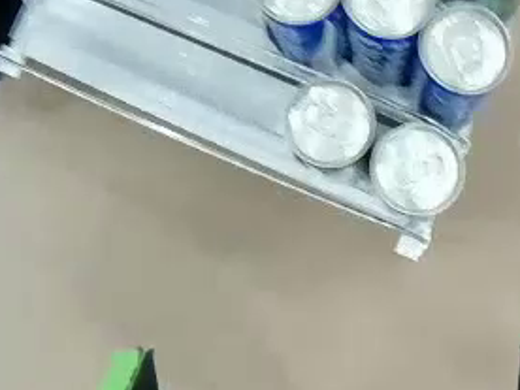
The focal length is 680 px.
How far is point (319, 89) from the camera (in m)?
0.392
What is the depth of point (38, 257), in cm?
51.5
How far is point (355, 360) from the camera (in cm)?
49.4
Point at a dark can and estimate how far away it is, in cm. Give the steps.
Location: (464, 38)
Edges: (422, 35), (492, 89)
Size in the image = sqrt((492 - 422)^2 + (89 - 35)^2) = 88 px
Actual size ≈ 4.9 cm
Depth = focal length * actual size / size in the image = 680 * 4.9 / 88 = 37.9 cm
